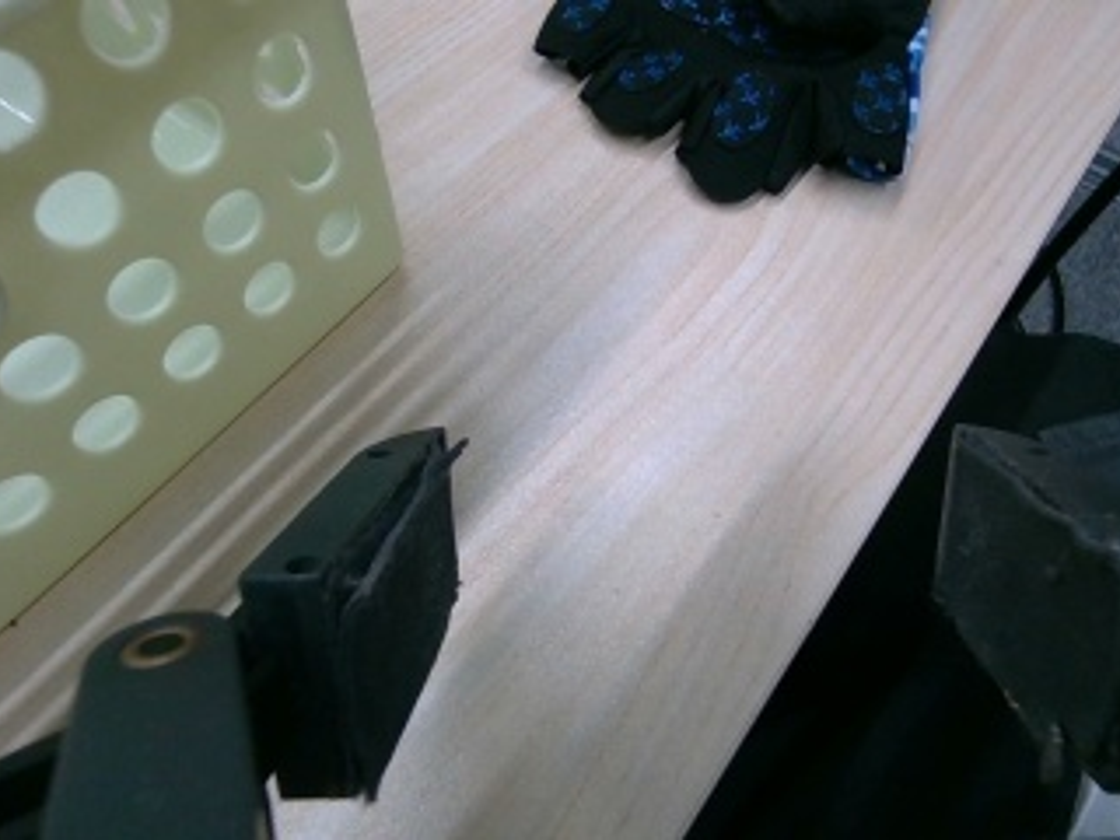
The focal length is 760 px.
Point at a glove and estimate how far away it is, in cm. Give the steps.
Position in the image: (782, 78)
Edges: (582, 101), (915, 101)
Apparent span = 915 − 582 = 333 px
True span ≈ 7.3 cm
Depth = focal length × true span ÷ apparent span = 760 × 7.3 ÷ 333 = 16.7 cm
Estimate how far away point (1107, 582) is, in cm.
6.5
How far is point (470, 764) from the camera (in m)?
0.109
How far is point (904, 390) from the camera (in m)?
0.145
